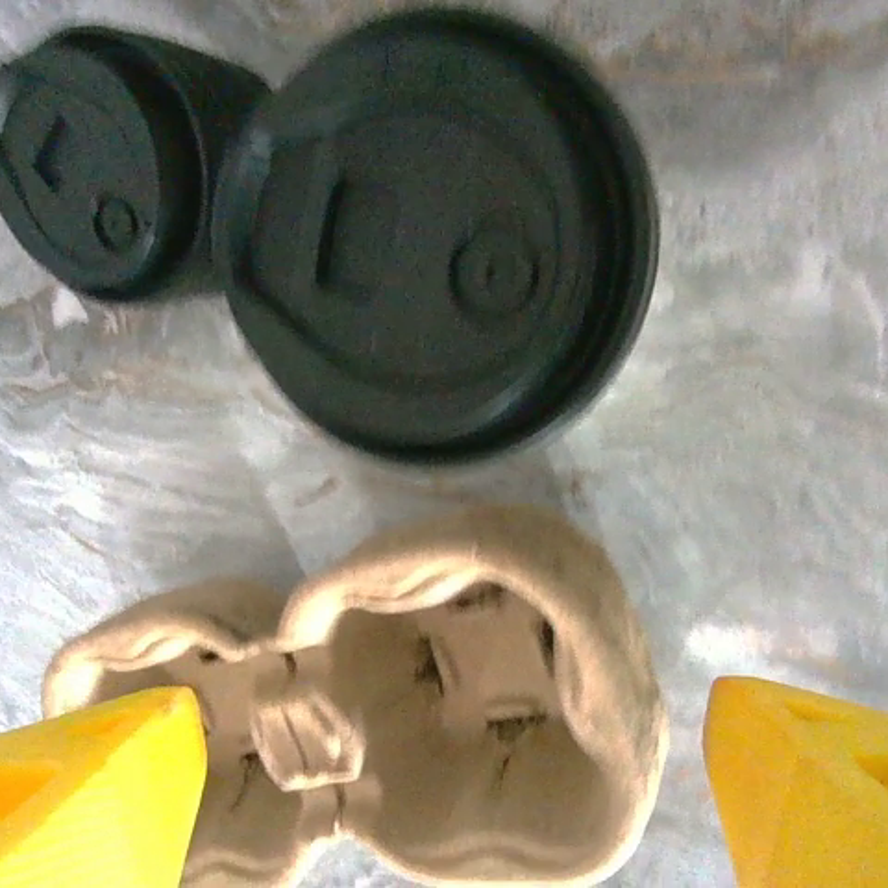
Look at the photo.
Prompt: Say whether the arm needs to shift left or right to align with the brown pulp two-cup carrier at <407, 722>.
Response: For the brown pulp two-cup carrier at <407, 722>, it's left.

Prompt: Give me the depth of the brown pulp two-cup carrier at <407, 722>. Use mm.
Response: That's 240 millimetres.

Prompt: In this camera frame, is the brown pulp two-cup carrier at <407, 722> above or below where the gripper is pointing, i.e. should it move up or down?
Response: Down, in the camera frame.

